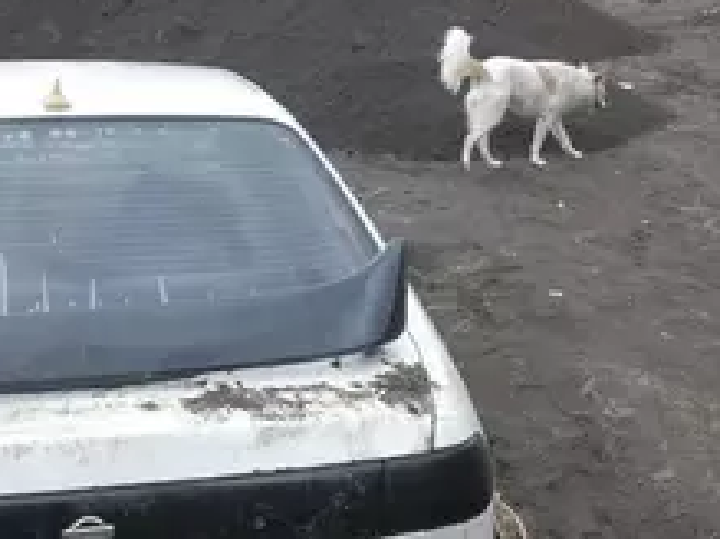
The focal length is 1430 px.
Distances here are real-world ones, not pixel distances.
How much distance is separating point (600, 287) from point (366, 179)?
2842mm

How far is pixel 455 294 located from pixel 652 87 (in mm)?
5988

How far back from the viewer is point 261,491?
2691 millimetres

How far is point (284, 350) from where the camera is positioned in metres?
2.97

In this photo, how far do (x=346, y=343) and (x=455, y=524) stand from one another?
0.44 m

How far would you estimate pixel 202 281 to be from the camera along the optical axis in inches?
123

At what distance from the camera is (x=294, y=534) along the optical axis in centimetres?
272

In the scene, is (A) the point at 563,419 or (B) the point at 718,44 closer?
(A) the point at 563,419

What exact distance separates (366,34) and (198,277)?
9.88 meters

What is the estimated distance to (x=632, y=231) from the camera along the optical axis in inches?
304

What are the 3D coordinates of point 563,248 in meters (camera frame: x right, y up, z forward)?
(1.06, 0.11, 7.40)

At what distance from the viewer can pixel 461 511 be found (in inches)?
113

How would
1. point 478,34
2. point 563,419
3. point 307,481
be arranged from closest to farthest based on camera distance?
point 307,481
point 563,419
point 478,34

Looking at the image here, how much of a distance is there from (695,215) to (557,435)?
346 cm

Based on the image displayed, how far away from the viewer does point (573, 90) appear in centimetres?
939

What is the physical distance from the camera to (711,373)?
552 cm

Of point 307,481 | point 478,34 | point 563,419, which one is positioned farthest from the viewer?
point 478,34

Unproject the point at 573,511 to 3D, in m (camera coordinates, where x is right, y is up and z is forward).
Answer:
(0.64, -0.72, 4.29)

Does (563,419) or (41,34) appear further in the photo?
(41,34)

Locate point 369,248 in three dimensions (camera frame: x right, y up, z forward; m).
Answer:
(0.02, 0.05, 3.35)

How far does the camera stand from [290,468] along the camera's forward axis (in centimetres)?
271

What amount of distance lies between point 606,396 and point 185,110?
2.35 meters
